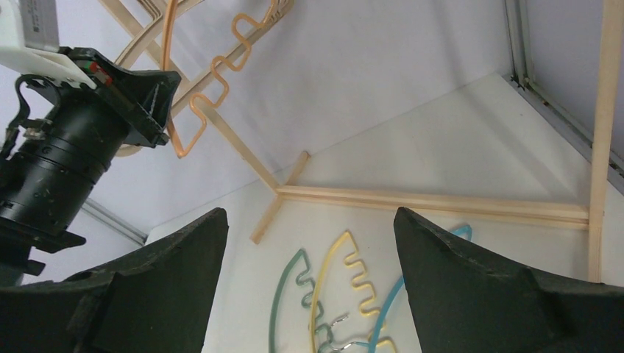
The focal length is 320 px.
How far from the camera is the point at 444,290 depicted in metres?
0.094

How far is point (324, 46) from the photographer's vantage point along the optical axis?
0.662m

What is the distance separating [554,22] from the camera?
1.727 feet

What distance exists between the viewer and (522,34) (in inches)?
24.80

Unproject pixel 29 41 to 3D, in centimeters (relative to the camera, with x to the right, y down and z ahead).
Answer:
(-18.8, -8.9, 20.7)

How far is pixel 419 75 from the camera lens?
712mm

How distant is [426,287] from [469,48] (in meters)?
0.706

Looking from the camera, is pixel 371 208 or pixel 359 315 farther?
pixel 371 208

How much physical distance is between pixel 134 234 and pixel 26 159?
939 millimetres

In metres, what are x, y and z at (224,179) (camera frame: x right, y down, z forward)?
(-0.260, 0.009, 0.916)

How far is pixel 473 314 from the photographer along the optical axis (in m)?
0.077

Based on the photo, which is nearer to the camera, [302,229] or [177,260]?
[177,260]

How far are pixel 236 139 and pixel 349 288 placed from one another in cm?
37.9

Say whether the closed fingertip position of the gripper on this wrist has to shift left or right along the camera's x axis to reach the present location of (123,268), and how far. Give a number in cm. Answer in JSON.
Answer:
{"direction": "left", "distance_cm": 4.6}

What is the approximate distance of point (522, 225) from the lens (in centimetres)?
46.3

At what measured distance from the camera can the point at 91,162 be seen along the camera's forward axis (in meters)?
0.258

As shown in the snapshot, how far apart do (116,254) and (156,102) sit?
2.883 ft

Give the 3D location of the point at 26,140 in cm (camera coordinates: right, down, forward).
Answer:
(-21.6, -2.7, 23.5)

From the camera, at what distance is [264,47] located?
660 millimetres

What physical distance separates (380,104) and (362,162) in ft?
0.493

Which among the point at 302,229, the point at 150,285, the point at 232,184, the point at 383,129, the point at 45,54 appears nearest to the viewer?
the point at 150,285

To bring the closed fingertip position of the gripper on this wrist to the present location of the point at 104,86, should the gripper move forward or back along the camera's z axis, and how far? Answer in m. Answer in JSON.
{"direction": "forward", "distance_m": 0.103}

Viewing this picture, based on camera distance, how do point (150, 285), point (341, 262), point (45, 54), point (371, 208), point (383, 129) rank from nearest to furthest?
point (150, 285) → point (45, 54) → point (341, 262) → point (371, 208) → point (383, 129)

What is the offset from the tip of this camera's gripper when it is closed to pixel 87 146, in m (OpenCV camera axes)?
(-0.181, -0.041, 0.104)

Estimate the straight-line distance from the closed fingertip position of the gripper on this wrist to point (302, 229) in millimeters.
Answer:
554

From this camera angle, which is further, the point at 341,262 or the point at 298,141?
the point at 298,141
